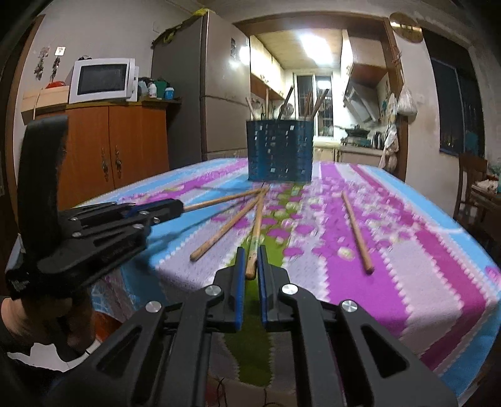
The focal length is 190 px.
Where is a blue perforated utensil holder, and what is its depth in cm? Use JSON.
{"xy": [279, 147], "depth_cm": 38.5}
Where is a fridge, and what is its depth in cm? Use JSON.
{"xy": [206, 61], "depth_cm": 88.0}
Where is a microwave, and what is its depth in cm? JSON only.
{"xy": [108, 85], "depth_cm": 59.8}
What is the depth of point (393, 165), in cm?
124.4
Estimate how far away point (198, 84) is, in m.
0.952
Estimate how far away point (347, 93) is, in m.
2.218
